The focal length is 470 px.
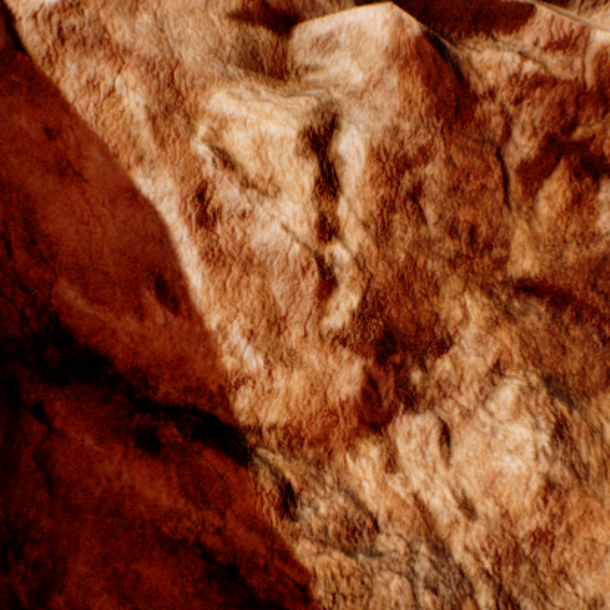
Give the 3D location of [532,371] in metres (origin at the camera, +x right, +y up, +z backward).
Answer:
(2.84, -0.85, -6.05)

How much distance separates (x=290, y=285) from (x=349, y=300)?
683 mm

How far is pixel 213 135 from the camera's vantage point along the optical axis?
5279 mm

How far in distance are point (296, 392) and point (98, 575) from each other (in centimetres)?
253

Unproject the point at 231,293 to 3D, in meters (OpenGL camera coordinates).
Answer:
(-0.81, 0.11, -5.06)

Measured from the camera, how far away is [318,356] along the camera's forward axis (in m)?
5.25

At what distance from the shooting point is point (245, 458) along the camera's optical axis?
15.8ft

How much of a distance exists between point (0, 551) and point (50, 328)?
2058mm

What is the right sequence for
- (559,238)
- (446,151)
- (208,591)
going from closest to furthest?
(208,591) < (446,151) < (559,238)

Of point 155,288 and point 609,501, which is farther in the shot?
point 609,501

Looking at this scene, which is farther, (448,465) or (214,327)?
(448,465)

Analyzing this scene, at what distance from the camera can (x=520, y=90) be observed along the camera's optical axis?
20.2 feet

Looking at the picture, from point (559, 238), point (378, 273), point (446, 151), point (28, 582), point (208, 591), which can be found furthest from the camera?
point (559, 238)

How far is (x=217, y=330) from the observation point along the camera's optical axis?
4.98 meters

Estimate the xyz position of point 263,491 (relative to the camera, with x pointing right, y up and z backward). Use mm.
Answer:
(-441, -1949, -4801)

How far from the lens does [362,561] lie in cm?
501

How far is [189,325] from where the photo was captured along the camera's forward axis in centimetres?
491

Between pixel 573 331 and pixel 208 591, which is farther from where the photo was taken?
pixel 573 331

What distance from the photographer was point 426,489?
18.0ft

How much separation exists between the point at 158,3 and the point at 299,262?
3357 millimetres

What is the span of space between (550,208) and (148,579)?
20.9 feet

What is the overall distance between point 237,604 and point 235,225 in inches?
151

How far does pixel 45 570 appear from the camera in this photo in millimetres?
3877
